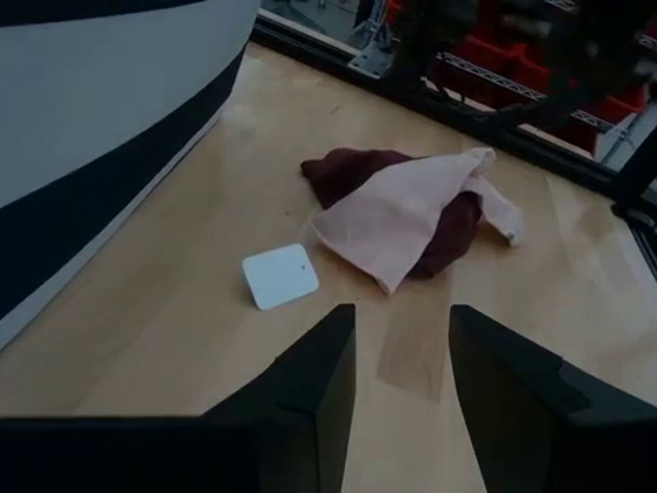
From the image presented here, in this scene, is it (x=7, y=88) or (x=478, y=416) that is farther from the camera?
(x=7, y=88)

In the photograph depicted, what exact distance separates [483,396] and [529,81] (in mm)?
1963

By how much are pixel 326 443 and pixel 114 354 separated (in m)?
0.197

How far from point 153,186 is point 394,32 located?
17.82 inches

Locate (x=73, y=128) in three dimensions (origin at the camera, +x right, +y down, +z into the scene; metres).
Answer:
(-0.101, -0.047, 0.183)

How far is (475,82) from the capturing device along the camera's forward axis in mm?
1821

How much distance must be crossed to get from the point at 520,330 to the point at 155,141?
0.289 metres

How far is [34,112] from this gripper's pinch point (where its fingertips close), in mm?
145

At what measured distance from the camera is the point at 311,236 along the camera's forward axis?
13.65 inches

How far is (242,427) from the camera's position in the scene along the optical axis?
36 mm

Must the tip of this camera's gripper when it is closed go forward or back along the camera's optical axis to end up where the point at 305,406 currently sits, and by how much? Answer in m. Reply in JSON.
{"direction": "back", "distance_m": 0.047}

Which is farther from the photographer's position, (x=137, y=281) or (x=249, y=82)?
(x=249, y=82)

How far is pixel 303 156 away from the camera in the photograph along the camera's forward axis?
43.7 centimetres

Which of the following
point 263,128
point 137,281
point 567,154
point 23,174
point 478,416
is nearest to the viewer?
point 478,416

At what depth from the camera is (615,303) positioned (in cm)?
40.1

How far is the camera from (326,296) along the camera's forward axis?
0.993ft

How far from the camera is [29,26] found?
135mm

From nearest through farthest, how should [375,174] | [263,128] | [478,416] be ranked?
[478,416] < [375,174] < [263,128]

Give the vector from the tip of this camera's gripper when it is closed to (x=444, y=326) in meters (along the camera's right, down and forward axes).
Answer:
(0.064, 0.037, 0.204)

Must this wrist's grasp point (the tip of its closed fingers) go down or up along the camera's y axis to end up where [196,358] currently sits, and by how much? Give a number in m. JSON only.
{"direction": "down", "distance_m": 0.039}

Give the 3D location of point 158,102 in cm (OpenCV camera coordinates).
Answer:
(-9.0, -7.7, 24.3)

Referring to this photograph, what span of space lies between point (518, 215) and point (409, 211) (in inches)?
6.50

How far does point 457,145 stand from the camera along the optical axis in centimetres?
58.0

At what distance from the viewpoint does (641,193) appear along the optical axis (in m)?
0.597

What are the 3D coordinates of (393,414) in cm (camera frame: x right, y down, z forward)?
(3.7, 9.4, 24.6)

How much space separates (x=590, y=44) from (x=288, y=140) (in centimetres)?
28.5
